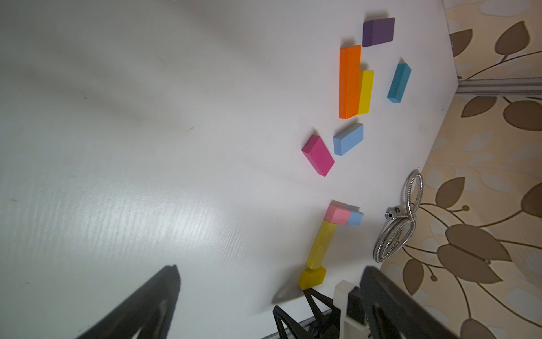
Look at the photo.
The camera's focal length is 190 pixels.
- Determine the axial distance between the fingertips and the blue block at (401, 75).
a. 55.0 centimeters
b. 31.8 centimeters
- b
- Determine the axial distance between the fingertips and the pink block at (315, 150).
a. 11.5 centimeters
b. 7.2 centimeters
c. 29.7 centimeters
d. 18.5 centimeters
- d
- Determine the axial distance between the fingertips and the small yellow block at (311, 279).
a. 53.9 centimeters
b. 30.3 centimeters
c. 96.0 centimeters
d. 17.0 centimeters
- d
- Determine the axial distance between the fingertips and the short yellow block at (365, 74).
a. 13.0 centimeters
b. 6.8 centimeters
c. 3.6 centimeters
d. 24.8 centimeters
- d
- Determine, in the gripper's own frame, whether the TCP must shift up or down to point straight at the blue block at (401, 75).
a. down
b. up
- b
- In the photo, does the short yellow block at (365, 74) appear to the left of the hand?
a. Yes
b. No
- b
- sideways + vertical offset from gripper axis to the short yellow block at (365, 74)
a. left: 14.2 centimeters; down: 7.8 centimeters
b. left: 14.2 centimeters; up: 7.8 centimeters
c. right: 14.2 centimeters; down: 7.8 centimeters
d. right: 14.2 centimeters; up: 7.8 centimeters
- d
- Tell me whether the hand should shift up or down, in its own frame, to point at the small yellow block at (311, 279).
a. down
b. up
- a
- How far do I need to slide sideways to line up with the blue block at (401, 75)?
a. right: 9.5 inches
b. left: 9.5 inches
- a
